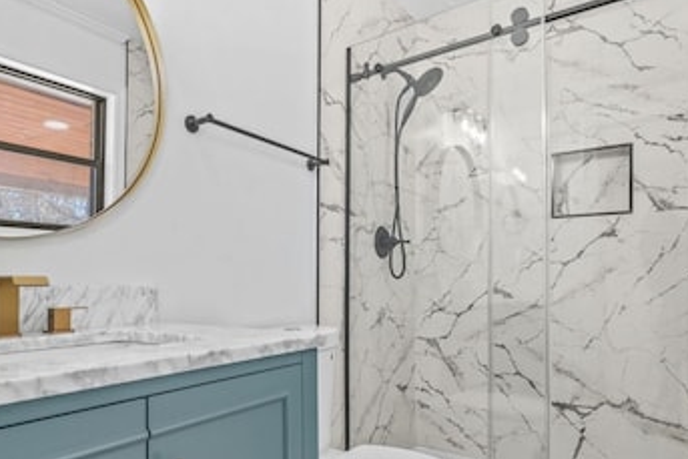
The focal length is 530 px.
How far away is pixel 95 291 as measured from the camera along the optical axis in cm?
124

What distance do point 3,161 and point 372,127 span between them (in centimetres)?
165

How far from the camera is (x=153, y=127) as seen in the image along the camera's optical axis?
4.68 feet

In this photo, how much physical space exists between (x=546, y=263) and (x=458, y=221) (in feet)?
1.33

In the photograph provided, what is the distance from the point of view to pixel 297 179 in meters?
2.06

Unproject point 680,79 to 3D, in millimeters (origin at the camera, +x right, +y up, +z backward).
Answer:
(1370, 605, -2399)

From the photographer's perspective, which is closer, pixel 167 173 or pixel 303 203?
pixel 167 173

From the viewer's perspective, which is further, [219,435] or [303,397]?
[303,397]

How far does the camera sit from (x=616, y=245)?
243 cm

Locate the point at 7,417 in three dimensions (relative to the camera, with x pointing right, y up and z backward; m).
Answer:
(-0.42, -0.23, -0.61)

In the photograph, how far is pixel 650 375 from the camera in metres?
2.33

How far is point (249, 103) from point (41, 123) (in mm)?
777

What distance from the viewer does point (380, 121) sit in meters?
2.48

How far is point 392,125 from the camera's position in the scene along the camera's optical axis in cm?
250

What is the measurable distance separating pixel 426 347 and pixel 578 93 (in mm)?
1337

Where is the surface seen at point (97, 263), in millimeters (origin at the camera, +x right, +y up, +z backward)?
(-623, -87, -1277)

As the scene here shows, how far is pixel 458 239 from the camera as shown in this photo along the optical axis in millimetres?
2313

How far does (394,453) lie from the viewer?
172 cm

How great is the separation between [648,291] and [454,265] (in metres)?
0.83

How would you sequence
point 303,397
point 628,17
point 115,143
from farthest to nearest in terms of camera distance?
point 628,17
point 115,143
point 303,397

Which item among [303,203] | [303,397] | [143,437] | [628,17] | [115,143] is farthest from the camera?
[628,17]

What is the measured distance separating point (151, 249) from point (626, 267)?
6.58 feet

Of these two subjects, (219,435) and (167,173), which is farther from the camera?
(167,173)
